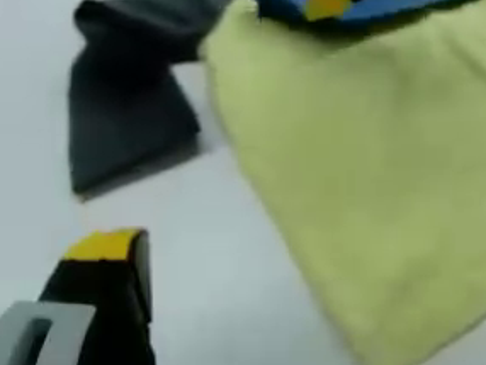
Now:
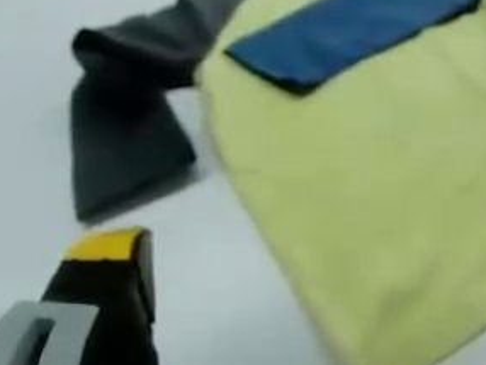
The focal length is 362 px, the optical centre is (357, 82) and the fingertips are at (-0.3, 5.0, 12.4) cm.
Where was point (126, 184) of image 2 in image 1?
[126, 156]
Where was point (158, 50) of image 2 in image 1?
[164, 24]
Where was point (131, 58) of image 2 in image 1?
[135, 30]
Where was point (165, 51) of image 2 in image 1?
[170, 25]
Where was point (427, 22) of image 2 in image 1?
[431, 7]
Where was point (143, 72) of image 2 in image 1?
[147, 45]
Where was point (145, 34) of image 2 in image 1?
[150, 8]
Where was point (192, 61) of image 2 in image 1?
[197, 36]
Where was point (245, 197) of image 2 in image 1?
[250, 171]
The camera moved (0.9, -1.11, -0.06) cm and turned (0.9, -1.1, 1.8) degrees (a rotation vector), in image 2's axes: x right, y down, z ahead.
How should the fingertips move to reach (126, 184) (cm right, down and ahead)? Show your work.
Match in image 1: (126, 156)
Lens distortion: too large to triangulate
Estimated depth ≈ 17.8 cm
Right of the camera ≈ -13.8 cm
Down from the camera ≈ 6.1 cm
Offset = (right, down, depth) − fingertips = (-13.8, 6.1, 17.8) − (-0.3, 5.0, 12.4) = (-13.5, 1.1, 5.4) cm
If I closed now, would that point be between the fingertips? no
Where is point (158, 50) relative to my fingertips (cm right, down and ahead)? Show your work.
Match in image 1: (164, 24)
Lens distortion: too large to triangulate
Estimated depth ≈ 24.8 cm
Right of the camera ≈ -15.3 cm
Down from the camera ≈ -2.5 cm
Offset = (right, down, depth) − fingertips = (-15.3, -2.5, 24.8) − (-0.3, 5.0, 12.4) = (-15.0, -7.5, 12.4) cm
If I closed now, would that point be between the fingertips? no
